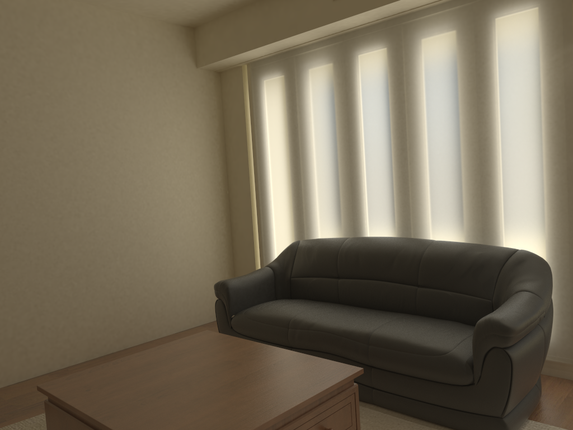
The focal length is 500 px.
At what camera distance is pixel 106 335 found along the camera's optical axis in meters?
4.31

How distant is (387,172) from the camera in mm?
3966

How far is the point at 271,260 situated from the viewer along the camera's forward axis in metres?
4.95

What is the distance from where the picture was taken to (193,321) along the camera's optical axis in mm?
4986

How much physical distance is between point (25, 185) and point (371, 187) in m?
2.73

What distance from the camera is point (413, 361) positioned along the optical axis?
276cm

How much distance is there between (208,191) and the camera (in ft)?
16.9

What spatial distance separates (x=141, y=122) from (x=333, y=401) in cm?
328

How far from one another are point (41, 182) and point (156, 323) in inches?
65.2

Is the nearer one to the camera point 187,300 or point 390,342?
point 390,342

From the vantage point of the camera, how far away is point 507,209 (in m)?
3.36

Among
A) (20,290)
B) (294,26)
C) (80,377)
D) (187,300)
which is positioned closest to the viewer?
(80,377)

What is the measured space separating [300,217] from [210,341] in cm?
195

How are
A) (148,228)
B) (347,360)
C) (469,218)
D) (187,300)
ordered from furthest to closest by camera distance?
(187,300) → (148,228) → (469,218) → (347,360)

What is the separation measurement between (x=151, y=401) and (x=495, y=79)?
2.89 metres

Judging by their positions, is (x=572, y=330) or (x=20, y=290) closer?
(x=572, y=330)

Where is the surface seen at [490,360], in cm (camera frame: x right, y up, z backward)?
(102, -73, -249)

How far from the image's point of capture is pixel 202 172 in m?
5.08

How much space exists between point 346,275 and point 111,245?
6.81ft

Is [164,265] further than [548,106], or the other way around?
[164,265]

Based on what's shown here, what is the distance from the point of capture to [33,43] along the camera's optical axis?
3.88 metres

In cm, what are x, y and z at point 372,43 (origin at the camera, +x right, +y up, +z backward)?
(69, 136, -395)

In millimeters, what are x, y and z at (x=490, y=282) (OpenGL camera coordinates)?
(1269, -419, -3086)
